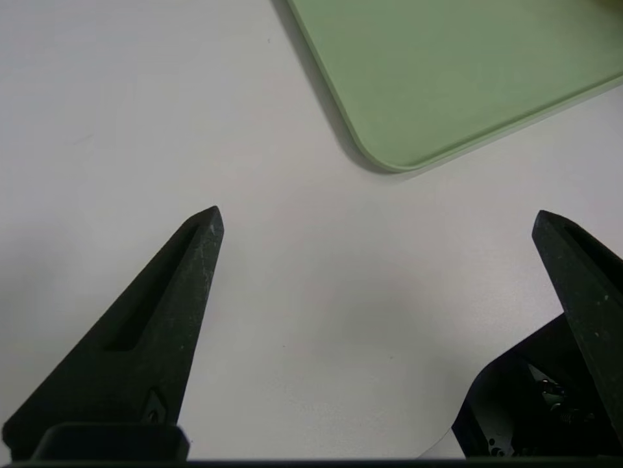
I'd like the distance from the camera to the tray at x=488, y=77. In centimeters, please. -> The depth is 31.5 cm.
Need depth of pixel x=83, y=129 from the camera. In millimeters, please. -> Close to 248 mm.
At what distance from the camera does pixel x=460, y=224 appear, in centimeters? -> 29.1 cm.
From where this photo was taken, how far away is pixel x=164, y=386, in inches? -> It's roughly 3.3 in from the lens.
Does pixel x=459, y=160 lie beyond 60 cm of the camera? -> No
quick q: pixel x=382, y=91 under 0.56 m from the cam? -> Yes
